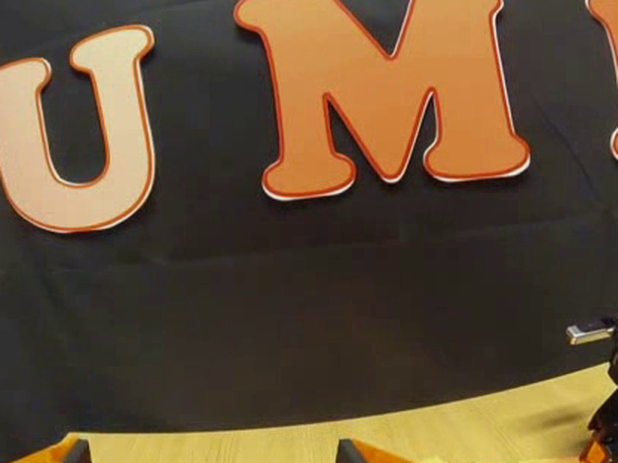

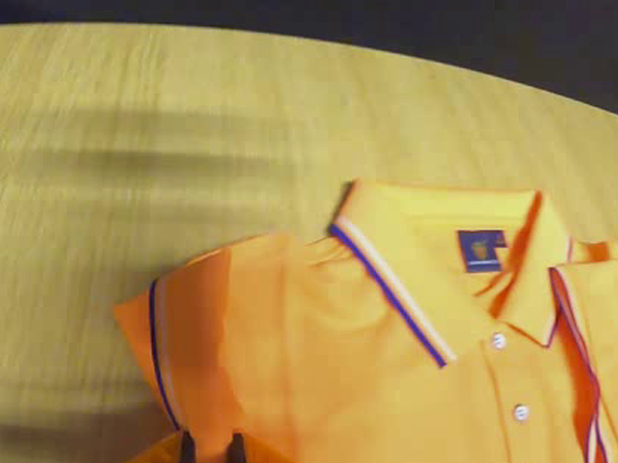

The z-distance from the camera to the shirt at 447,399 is twenty-three centimetres.
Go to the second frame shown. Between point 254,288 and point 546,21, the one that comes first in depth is point 254,288.
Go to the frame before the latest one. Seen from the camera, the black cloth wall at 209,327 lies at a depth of sixty-eight centimetres.
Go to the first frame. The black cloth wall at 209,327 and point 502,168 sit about fifty centimetres from each other.
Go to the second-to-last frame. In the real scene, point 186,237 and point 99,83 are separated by twenty-nine centimetres, point to point.
